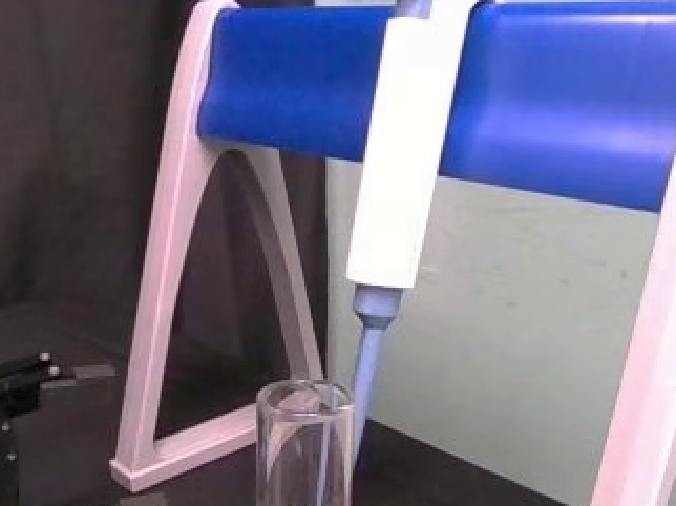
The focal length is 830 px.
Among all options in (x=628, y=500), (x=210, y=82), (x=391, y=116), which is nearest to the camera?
(x=628, y=500)

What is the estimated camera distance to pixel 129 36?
759mm

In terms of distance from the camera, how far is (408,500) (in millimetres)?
494

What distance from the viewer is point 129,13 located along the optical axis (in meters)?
0.75

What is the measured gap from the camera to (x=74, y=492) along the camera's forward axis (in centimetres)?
47.0

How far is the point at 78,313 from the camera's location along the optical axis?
714 millimetres

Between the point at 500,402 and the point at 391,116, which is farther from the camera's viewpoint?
the point at 500,402

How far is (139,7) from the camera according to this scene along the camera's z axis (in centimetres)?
75.8

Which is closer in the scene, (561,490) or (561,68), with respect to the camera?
(561,68)

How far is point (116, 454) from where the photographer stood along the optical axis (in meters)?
0.51

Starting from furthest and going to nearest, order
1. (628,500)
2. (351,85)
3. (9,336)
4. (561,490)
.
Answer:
1. (561,490)
2. (9,336)
3. (351,85)
4. (628,500)

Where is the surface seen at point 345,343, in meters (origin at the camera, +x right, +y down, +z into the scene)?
(0.007, 0.107, 0.985)

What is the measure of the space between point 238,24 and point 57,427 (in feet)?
0.96

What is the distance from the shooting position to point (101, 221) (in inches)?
30.53

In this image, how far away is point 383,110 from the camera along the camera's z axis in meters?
0.33

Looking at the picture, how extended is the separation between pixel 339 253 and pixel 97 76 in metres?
0.34

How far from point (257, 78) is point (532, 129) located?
15.9cm

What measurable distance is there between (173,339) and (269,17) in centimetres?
33.8

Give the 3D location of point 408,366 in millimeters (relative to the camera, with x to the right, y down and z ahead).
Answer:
(79, 131, 958)

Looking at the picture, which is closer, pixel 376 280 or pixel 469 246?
pixel 376 280

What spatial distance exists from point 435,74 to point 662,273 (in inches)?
4.26

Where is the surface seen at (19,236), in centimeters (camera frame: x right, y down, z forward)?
(-29.0, -1.6, 72.8)
